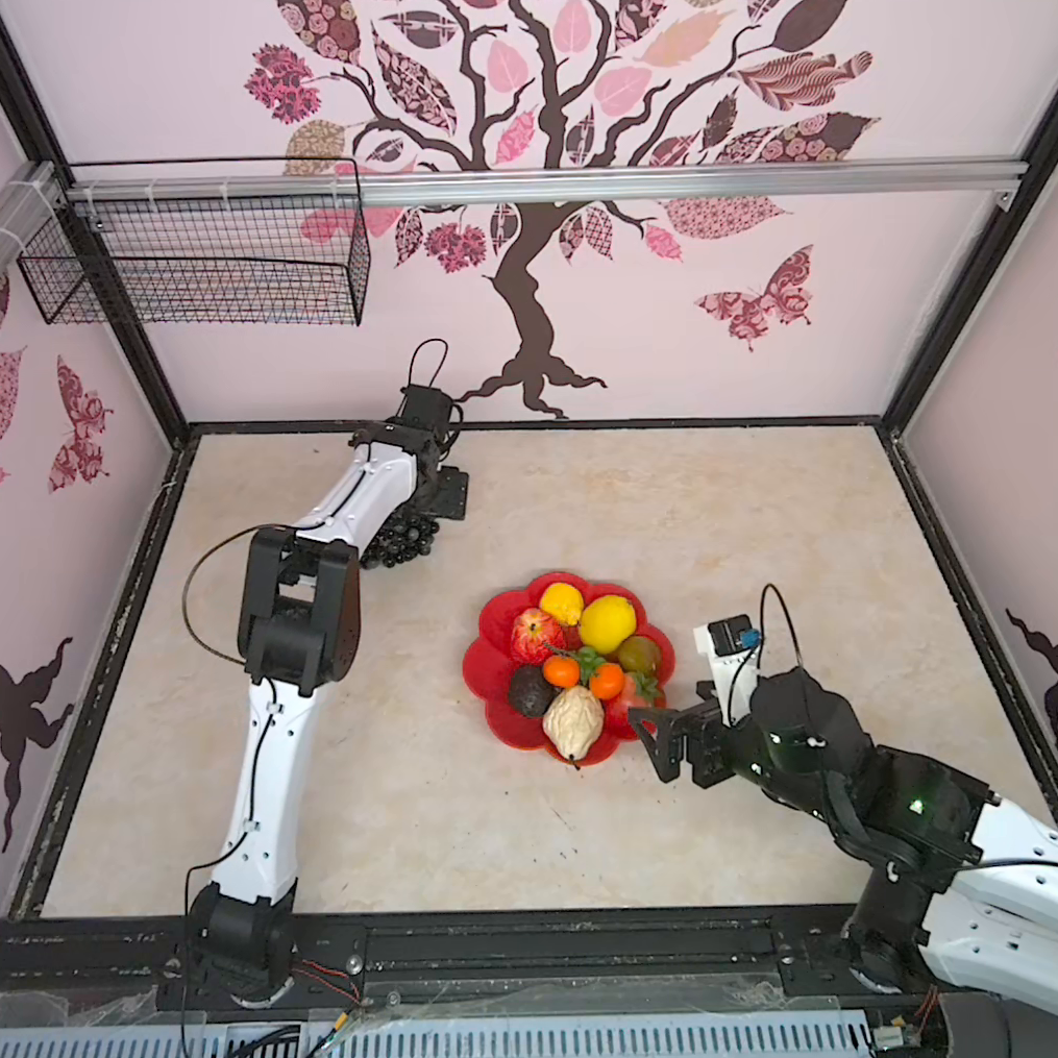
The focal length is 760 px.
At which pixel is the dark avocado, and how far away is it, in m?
(530, 688), 0.868 m
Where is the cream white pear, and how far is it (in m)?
(573, 719), 0.849 m
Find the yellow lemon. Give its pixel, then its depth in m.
(608, 622), 0.932 m
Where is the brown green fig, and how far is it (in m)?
(638, 654), 0.908 m
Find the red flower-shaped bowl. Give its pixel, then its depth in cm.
(488, 665), 93.7 cm
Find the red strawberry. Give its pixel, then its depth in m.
(641, 690), 0.874 m
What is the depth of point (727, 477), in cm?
117.3
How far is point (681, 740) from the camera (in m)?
0.68
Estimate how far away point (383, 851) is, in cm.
82.7
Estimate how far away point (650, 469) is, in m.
1.18
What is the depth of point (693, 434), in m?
1.23
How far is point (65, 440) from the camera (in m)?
0.97
